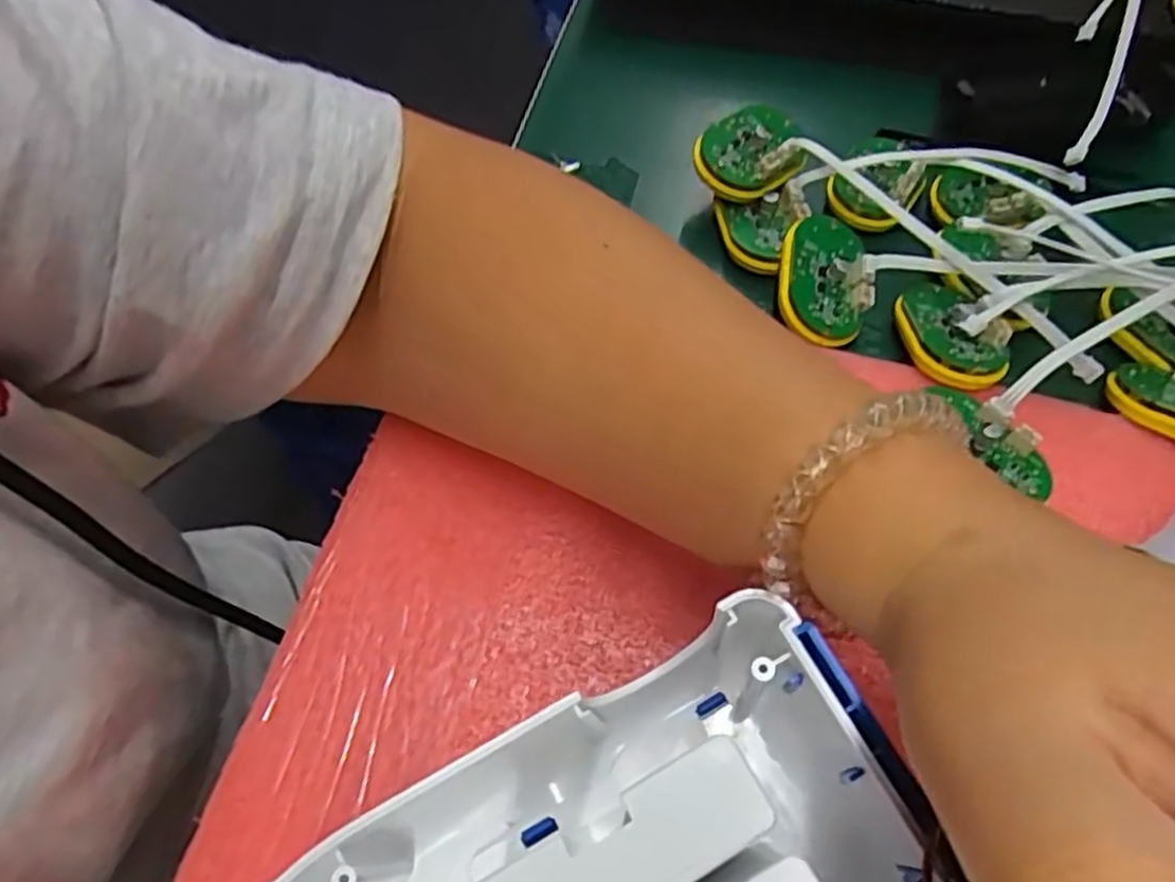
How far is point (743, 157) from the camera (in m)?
0.310
